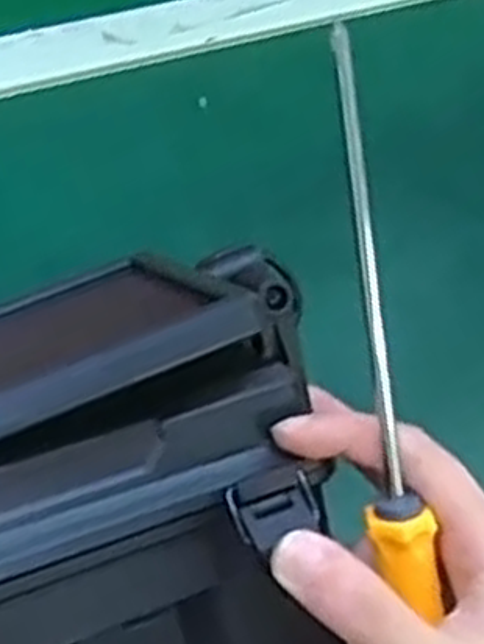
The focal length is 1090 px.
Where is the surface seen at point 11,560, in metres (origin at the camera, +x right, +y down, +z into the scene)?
(-0.066, 0.068, 0.318)

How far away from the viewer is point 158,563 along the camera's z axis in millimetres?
340

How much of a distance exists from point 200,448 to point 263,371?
0.104 ft

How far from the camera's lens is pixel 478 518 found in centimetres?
34.2

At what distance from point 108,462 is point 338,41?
0.14 m

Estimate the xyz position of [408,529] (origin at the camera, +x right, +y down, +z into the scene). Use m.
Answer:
(0.050, 0.062, 0.337)

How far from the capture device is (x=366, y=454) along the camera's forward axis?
1.123 ft

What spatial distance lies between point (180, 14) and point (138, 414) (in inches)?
14.15

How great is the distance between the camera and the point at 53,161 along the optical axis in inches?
21.75

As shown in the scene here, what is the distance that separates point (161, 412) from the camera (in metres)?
0.33

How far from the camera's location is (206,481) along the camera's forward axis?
0.34 m

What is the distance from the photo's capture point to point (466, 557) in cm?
34.2

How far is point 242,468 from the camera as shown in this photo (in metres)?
0.34

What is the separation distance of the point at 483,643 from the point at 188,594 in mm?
90

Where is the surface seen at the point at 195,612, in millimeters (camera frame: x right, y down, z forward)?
(-15, 92, 356)

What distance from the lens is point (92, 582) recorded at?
0.33 metres
